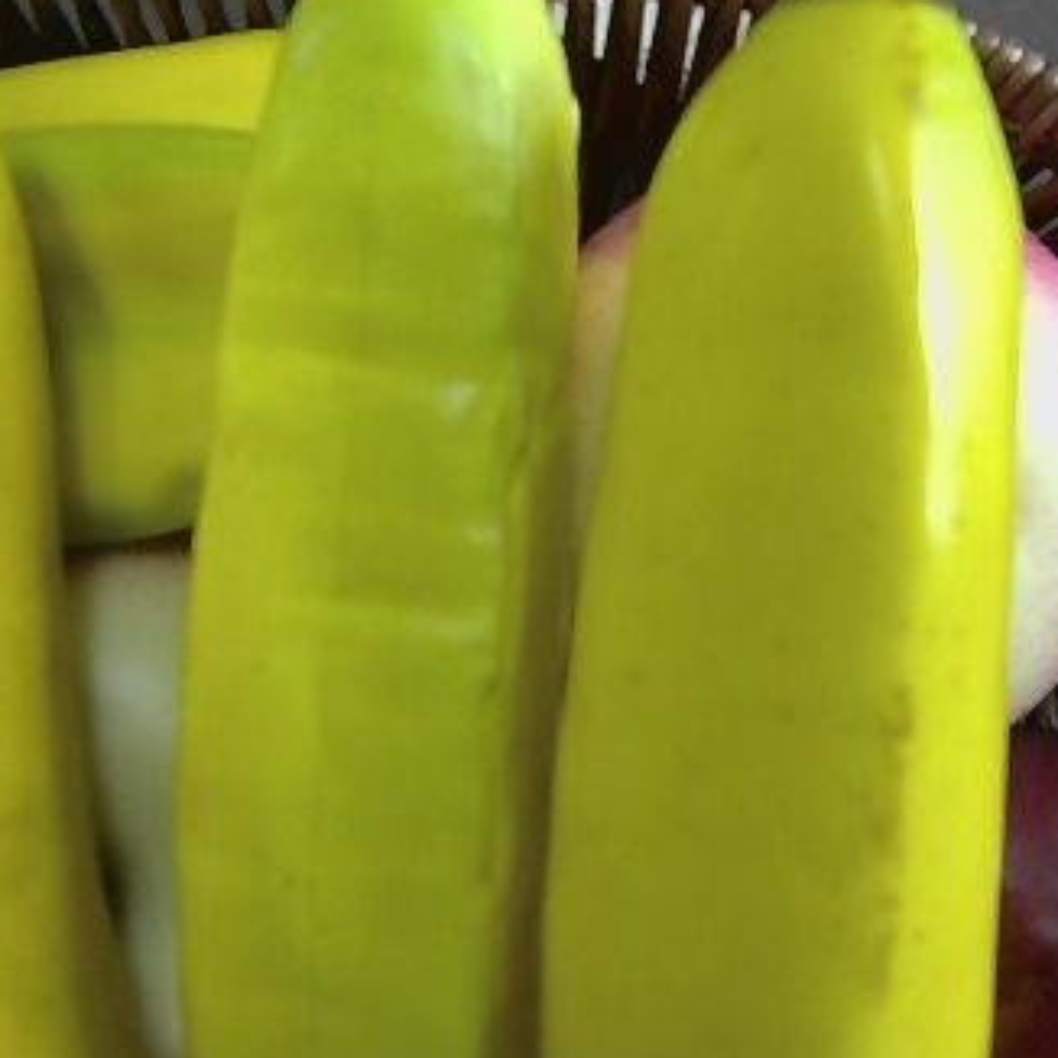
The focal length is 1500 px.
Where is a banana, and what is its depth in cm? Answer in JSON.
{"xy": [774, 845], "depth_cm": 11.6}
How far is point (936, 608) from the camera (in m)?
0.118
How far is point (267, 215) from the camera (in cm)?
14.2
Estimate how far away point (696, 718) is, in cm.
12.0
